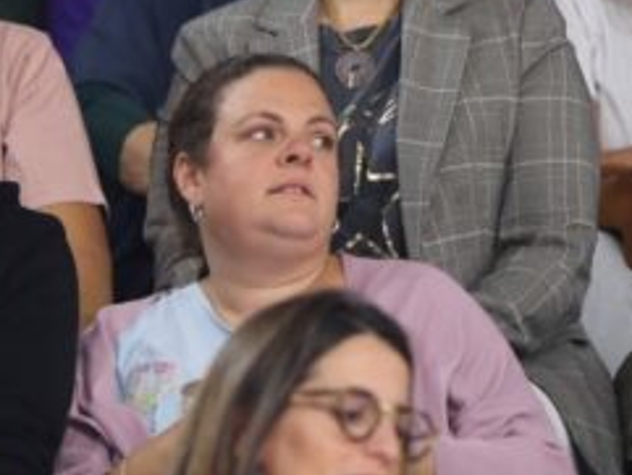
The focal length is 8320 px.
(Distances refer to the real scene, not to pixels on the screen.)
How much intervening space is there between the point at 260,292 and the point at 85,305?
52.0 inches

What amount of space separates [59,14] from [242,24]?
2.47 metres

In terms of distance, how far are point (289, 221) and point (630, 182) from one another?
2094 mm

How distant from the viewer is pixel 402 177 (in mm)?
14170

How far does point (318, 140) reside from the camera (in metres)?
12.9

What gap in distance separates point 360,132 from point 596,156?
408mm

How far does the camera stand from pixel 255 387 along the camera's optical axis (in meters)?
10.9

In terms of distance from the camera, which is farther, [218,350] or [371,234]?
[371,234]

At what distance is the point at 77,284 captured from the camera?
44.4 feet

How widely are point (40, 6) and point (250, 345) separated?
7050mm

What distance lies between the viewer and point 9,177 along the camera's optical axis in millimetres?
14515

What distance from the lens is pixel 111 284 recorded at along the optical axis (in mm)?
14910

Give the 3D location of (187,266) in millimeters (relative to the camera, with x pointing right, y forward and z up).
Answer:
(-211, 13655, -47)

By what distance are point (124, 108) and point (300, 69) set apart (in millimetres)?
2275

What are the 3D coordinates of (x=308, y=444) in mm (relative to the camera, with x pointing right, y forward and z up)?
(-10, 10864, -270)

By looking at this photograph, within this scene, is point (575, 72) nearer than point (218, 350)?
No

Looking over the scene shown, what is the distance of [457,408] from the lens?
12.8 meters

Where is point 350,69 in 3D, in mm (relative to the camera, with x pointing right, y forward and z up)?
(59, 14417, 291)

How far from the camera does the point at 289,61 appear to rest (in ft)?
43.2

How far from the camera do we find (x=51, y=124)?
47.8ft
